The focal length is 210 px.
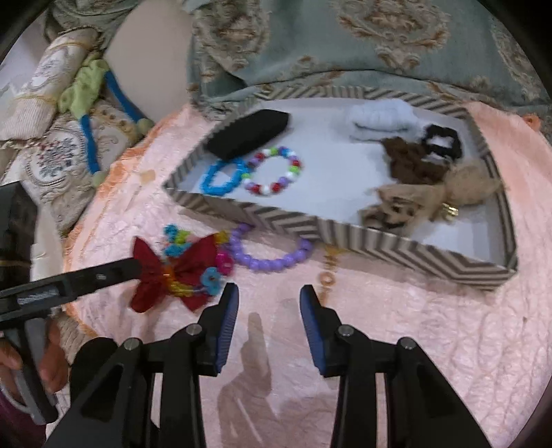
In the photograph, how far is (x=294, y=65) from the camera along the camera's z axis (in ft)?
0.958

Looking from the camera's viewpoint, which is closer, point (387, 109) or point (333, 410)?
point (333, 410)

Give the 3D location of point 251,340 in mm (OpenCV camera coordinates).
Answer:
(-10, 74, 136)

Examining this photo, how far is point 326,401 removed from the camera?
0.313 feet

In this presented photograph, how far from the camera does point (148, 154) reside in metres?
0.409

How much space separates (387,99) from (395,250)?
188 mm

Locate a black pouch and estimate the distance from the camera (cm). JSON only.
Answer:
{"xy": [248, 133], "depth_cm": 23.2}

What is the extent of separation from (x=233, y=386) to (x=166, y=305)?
0.098 meters

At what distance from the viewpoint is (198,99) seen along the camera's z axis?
40.4 centimetres

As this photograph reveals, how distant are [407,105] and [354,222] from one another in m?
0.160

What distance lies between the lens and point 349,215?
0.161 metres

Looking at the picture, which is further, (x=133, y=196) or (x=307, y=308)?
(x=133, y=196)

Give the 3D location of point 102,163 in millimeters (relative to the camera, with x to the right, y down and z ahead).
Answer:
(-568, -251, 538)

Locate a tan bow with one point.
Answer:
(449, 197)

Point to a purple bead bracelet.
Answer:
[272, 259]

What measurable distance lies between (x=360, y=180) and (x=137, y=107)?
0.858m

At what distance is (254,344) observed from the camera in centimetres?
13.3

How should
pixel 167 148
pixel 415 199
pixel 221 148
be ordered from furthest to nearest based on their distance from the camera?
pixel 167 148 → pixel 221 148 → pixel 415 199

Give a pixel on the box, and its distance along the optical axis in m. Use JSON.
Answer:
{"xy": [345, 237], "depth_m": 0.128}

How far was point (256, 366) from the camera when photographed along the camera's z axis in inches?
4.87

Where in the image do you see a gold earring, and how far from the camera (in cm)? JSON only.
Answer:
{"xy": [326, 275], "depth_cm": 14.6}

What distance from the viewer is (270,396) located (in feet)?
0.354
